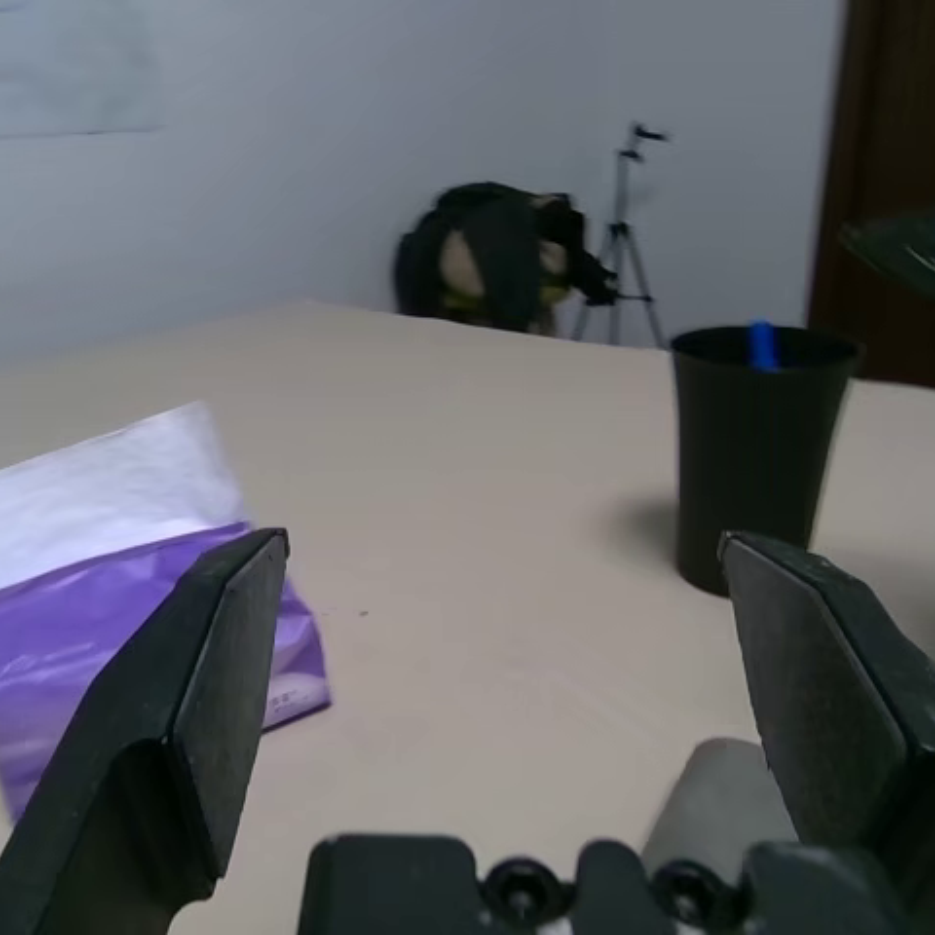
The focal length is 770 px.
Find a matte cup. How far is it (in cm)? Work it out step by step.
Location: (756, 456)
Opposite edges: (678, 460), (827, 456)
Apparent size = √((827 − 678)² + (460 − 456)²) = 149 px
Physical size ≈ 6.7 cm
Distance = focal length × physical size ÷ apparent size = 770 × 6.7 ÷ 149 = 34.6 cm
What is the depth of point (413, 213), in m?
1.761
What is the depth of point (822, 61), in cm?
180.5
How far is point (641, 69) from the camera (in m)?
2.043
